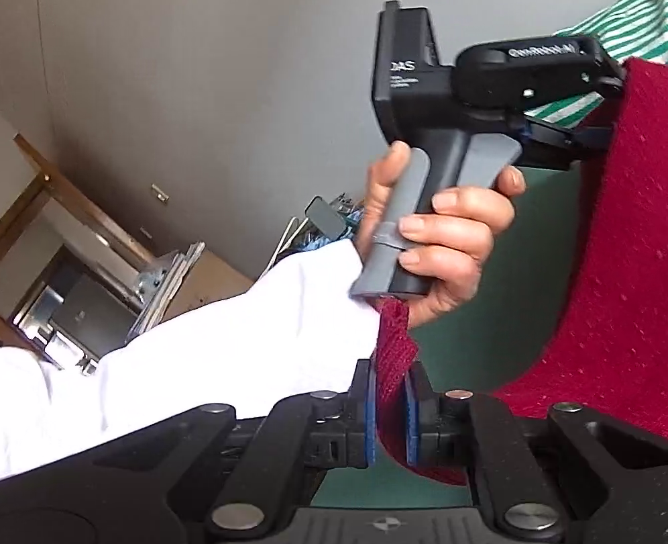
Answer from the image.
Query: Is it the spot at (360, 28) or the spot at (229, 215) that's closer to the camera?
Result: The spot at (360, 28).
Query: I'd like the distance from the camera to the spot at (174, 85). I need it in centimeters.
Result: 119.6 centimeters.
Query: Q: distance between the spot at (535, 266) and the spot at (137, 456), in centimeters?
Result: 40.6 centimeters.
Query: Please estimate how far the spot at (436, 191) lies from the spot at (360, 28). I need it in centimeters.
Result: 66.8 centimeters.
Query: Judging by depth only, is the spot at (436, 191) nearer to the viewer than the spot at (318, 157)? Answer yes or no.
Result: Yes.
Query: the depth at the spot at (137, 456), in centimeters?
Result: 7.2 centimeters.
Query: Tell me how far into the scene the spot at (535, 266) sits, measured from the camera. I need it in centimeters.
Result: 41.9 centimeters.
Query: Between the spot at (174, 85) and the spot at (229, 215), how far is it, in centimeters?
Result: 50.3 centimeters.
